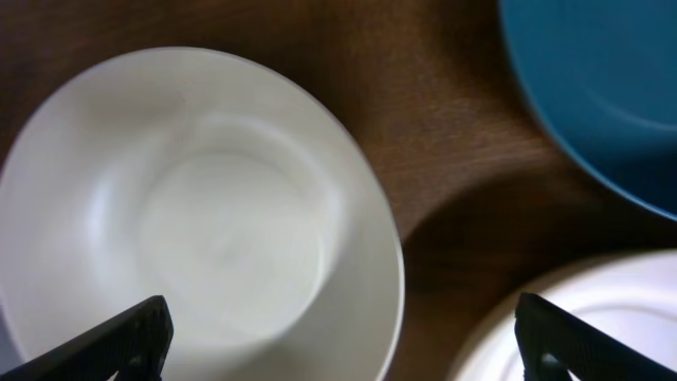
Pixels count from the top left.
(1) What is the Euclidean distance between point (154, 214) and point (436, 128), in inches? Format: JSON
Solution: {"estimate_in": 6.8}
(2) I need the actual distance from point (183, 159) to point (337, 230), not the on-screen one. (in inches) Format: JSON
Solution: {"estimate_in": 4.0}
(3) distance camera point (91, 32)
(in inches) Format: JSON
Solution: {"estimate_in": 8.1}
